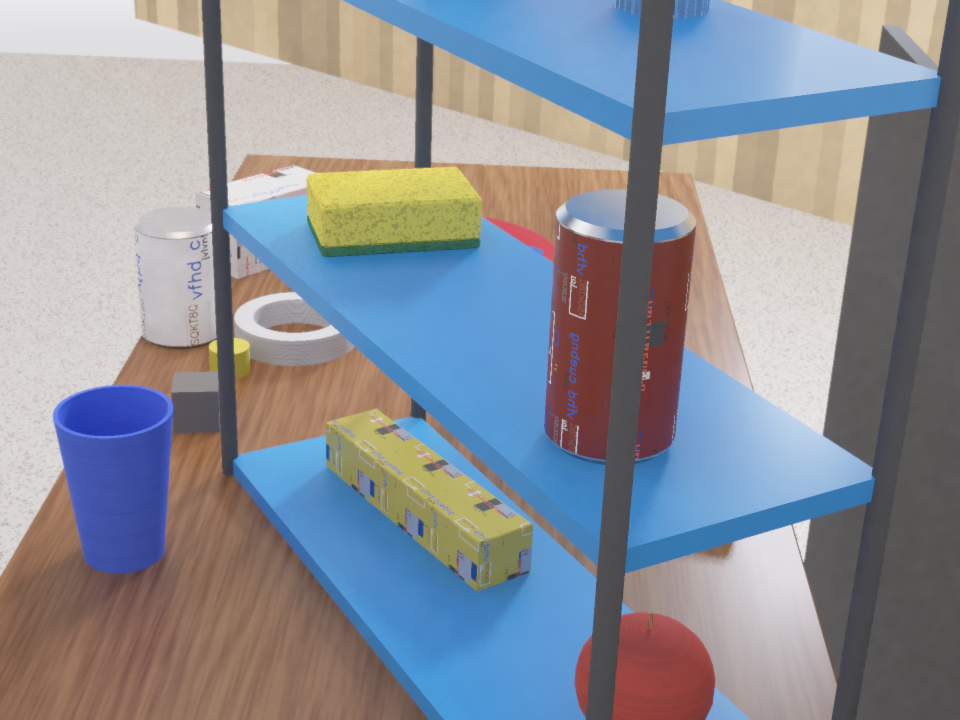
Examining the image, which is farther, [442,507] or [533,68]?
[442,507]

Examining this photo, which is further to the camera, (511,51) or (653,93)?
(511,51)

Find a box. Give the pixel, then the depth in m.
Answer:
(430, 499), 1.020 m

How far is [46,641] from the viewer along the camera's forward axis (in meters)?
0.948

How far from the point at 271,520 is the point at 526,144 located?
390.8cm

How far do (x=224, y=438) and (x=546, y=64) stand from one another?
559 millimetres

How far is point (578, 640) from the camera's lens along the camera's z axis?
94.5 centimetres

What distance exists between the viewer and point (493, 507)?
101.3 cm

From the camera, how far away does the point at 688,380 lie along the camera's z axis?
0.830m

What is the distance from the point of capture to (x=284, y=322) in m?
1.399

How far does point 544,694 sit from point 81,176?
3.835 m

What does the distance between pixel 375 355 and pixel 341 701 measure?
0.693 ft

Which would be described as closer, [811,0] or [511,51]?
[511,51]

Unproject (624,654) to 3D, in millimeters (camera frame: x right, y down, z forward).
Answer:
(78, 160, 822)

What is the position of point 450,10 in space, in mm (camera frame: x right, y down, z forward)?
(-14, -171, 741)

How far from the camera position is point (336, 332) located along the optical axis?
1328 millimetres

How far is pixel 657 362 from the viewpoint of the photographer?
28.26 inches

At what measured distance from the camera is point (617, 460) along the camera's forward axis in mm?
642
